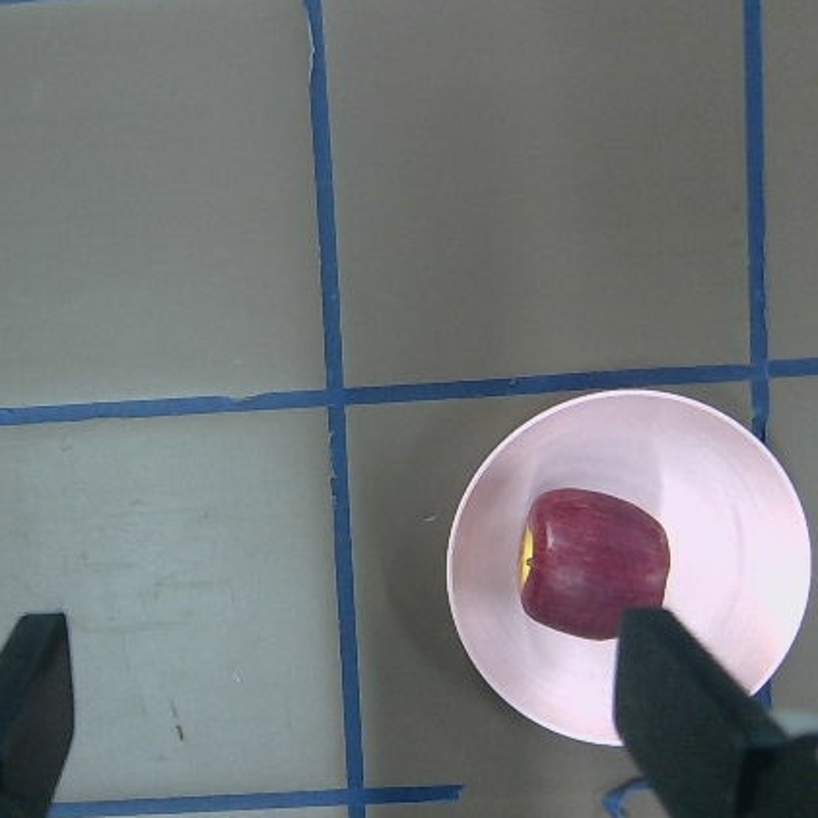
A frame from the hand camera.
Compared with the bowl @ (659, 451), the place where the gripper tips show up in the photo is lower.
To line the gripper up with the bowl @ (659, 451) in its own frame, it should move 20 centimeters right and 6 centimeters down.
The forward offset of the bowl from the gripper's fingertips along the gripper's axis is 35 centimeters.
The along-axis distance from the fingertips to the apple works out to 28 centimeters.
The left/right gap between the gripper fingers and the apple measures 14 centimeters right.
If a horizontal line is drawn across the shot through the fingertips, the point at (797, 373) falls above it.
